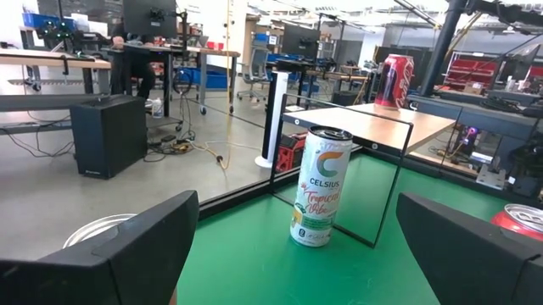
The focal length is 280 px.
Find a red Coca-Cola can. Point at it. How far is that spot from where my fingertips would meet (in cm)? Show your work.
Where the fingertips would meet: pixel (299, 203), depth ≈ 11.0 cm
Red Coca-Cola can: pixel (396, 73), depth ≈ 62.8 cm
Forward = object depth - fingertip depth = 62.8 - 11.0 = 51.8 cm
Right of the fingertips ≈ 27.2 cm
Down from the fingertips ≈ -20.7 cm
Total distance = sqrt(forward^2 + right^2 + down^2) = sqrt(51.8^2 + 27.2^2 + (-20.7)^2) = 62.1 cm
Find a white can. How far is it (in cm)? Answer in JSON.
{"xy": [328, 141], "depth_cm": 31.3}
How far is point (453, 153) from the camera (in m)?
0.70
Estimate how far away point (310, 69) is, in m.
3.60
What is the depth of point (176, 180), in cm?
214.1
